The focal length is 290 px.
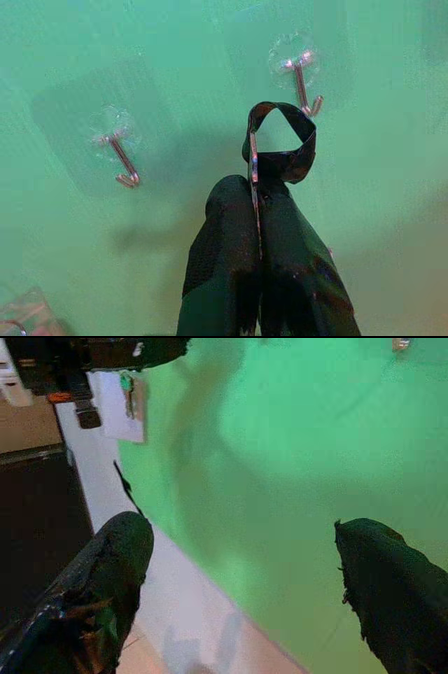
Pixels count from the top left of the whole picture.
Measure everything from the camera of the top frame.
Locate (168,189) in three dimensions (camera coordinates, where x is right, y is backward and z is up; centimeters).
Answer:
(-3.0, -14.6, -1.1)

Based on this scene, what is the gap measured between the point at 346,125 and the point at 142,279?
14.2 centimetres

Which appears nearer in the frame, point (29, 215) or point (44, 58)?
point (44, 58)

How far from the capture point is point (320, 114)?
0.471 feet

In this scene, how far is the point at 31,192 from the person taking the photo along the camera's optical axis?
0.13 m

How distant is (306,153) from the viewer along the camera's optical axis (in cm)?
9.8

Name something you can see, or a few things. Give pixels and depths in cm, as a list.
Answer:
- small metal hook (301, 81): 13.6 cm

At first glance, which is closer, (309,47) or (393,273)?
(309,47)

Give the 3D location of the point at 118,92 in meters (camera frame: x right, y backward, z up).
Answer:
(-0.048, -0.125, 0.033)

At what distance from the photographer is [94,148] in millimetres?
132

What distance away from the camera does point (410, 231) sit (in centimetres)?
18.8

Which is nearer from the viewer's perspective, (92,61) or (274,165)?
(274,165)

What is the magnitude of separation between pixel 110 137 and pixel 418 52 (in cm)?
15.5

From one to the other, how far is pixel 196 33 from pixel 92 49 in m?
0.04

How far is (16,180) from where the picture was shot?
0.13 meters

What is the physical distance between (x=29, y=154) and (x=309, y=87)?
0.13 m

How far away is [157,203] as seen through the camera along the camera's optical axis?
14.8 centimetres

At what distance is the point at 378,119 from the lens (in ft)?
0.49
